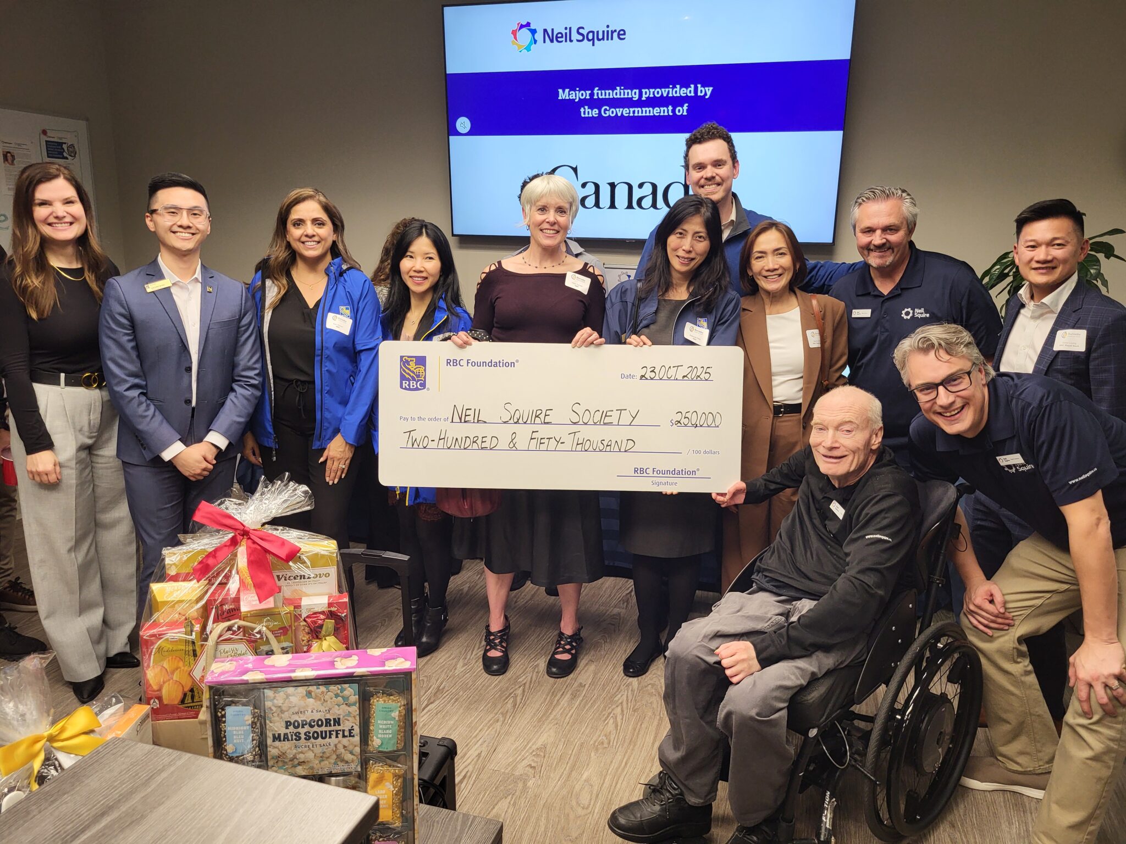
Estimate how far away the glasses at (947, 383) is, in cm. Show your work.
Opposite edges: (912, 393), (977, 368)
Actual size parallel to the image plane ≈ 16.4 cm
Size in the image = √((977 - 912)² + (393 - 368)²) = 70 px
Focal length ≈ 850 px
Distance from the camera = focal length × actual size / size in the image = 850 × 16.4 / 70 = 199.1 cm
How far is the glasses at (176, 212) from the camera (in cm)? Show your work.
Opposite edges: (147, 212), (209, 215)
Actual size parallel to the image plane ≈ 19.1 cm
Size in the image = √((209 - 147)² + (215 - 212)²) = 62 px
Distance from the camera = focal length × actual size / size in the image = 850 × 19.1 / 62 = 261.9 cm
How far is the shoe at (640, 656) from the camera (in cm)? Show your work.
Opposite edges: (658, 639), (626, 677)
Actual size parallel to the image plane ≈ 17.5 cm
Size in the image = √((658 - 626)² + (677 - 639)²) = 50 px
Distance from the camera = focal length × actual size / size in the image = 850 × 17.5 / 50 = 297.5 cm
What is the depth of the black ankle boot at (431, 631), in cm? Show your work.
Opposite edges: (440, 607), (423, 657)
Actual size parallel to the image plane ≈ 20.2 cm
Size in the image = √((440 - 423)² + (657 - 607)²) = 53 px
Distance from the camera = focal length × actual size / size in the image = 850 × 20.2 / 53 = 324.0 cm
